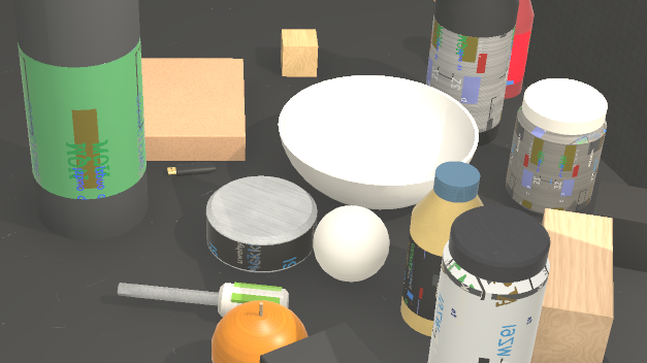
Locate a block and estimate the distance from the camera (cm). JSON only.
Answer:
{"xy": [576, 296], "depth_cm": 80.9}

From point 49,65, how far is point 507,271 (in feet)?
1.174

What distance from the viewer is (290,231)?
892 mm

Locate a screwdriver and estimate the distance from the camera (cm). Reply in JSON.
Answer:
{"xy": [220, 299], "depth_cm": 84.8}

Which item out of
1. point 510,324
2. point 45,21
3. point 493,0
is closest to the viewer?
point 510,324

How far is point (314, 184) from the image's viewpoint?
0.946 meters

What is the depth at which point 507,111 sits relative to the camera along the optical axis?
3.633 ft

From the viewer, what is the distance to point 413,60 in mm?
1176

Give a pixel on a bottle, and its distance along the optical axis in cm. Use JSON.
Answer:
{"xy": [475, 33], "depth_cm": 99.0}

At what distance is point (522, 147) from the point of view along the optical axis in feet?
3.141

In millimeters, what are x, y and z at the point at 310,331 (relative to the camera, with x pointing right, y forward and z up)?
(-10, 856, -107)

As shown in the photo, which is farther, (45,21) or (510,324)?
(45,21)

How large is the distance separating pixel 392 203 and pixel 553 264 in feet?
0.495

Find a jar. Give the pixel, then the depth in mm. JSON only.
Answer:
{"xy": [556, 145], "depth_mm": 936}

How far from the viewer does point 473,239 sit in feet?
2.306

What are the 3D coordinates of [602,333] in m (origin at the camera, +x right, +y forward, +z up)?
(0.185, 0.804, -0.101)

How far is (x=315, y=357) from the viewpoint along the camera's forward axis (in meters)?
0.736

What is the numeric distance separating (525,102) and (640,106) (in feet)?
2.037

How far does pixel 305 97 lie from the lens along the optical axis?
3.345 ft

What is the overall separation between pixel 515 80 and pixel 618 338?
12.88 inches
